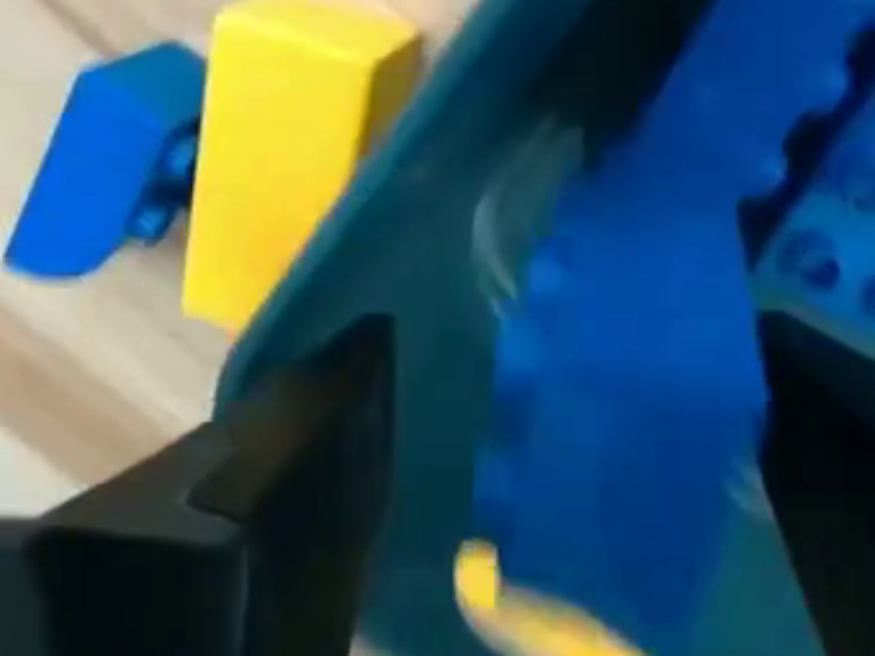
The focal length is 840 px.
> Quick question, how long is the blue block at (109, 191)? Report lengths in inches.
2 inches
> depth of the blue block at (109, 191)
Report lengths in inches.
6 inches
